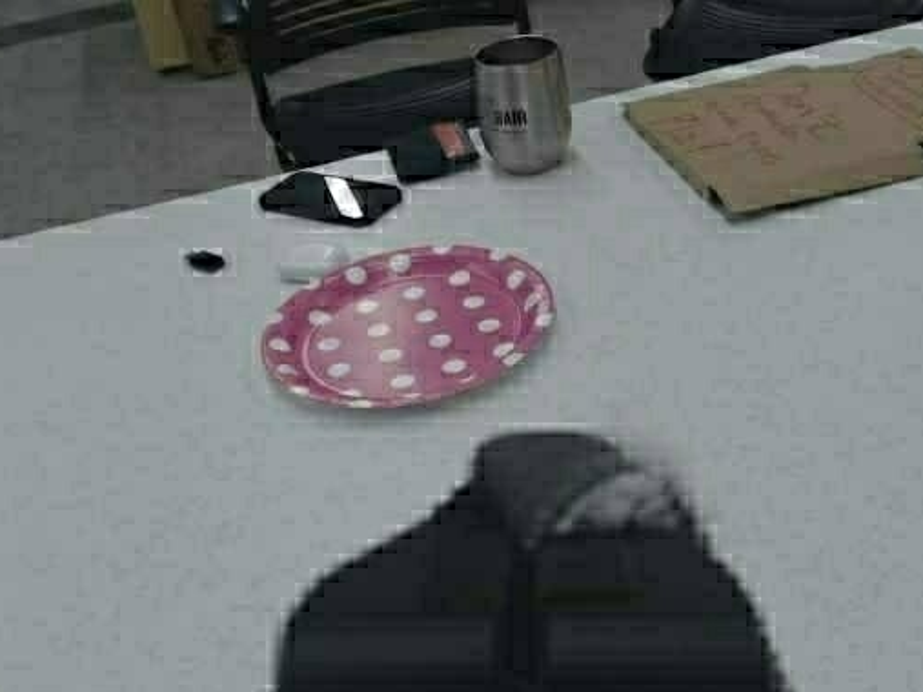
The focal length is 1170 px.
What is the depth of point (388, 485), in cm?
70.9
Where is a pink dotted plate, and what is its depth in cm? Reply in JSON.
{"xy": [412, 326], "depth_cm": 84.6}
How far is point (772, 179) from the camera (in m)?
0.924
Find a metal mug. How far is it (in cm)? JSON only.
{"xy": [521, 86], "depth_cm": 95.7}
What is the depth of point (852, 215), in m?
0.891
